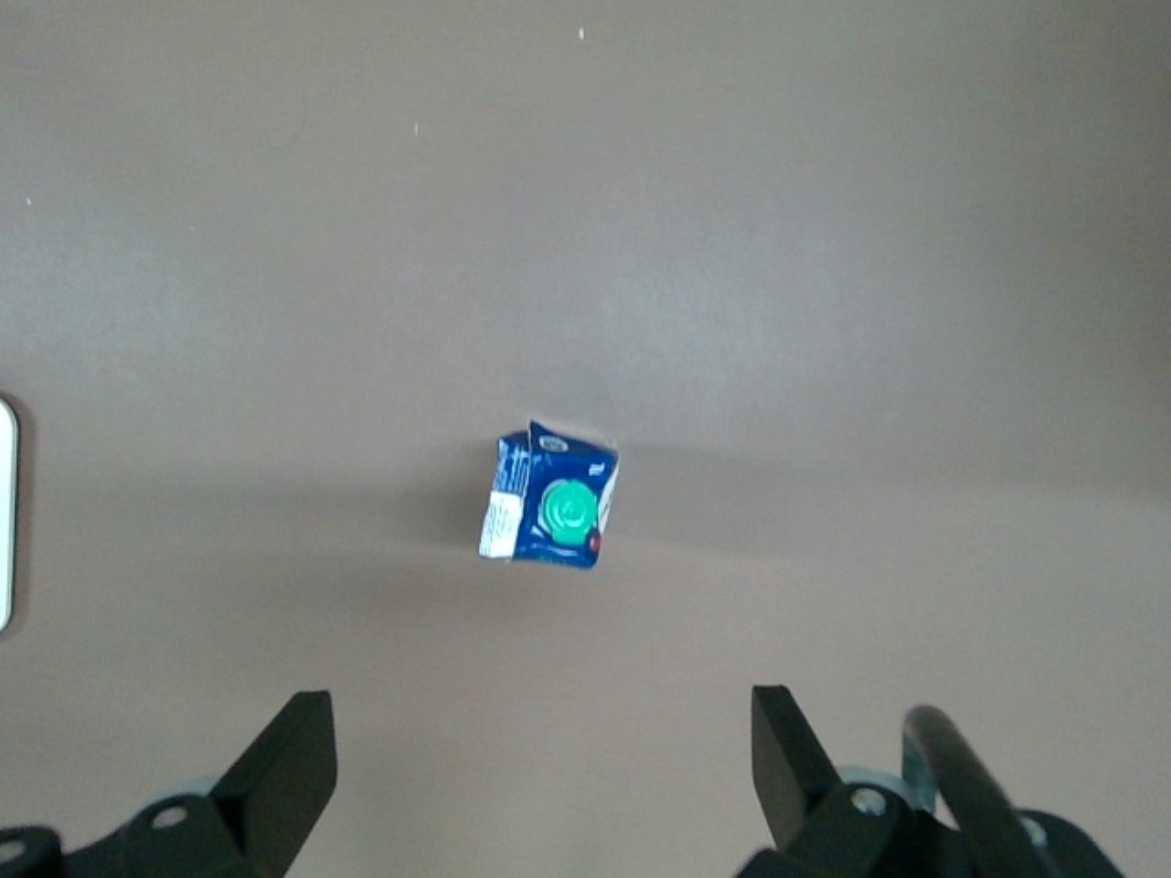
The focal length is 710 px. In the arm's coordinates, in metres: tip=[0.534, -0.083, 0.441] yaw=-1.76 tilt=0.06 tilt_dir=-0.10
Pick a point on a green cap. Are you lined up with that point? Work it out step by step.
Green cap: at (568, 503)
Where the gripper would land: (572, 506)
Error right in the image ≈ -0.002 m
Error up in the image ≈ 0.002 m
Image right, in the arm's axes = (cos(yaw), sin(yaw)) = (cos(-1.76), sin(-1.76)) = (-0.188, -0.982)
Image up, in the arm's axes = (-sin(yaw), cos(yaw)) = (0.982, -0.188)
Move = error right · image right + error up · image up = -0.002 · (-0.188, -0.982) + 0.002 · (0.982, -0.188) = (0.002, 0.002) m
Target = tip + move = (0.534, -0.083) + (0.002, 0.002) = (0.536, -0.081) m
Distance to move = √(0.002² + 0.002²) = 0.003 m
Lined up (within 0.02 m)? 0.003 < 0.02, so yes
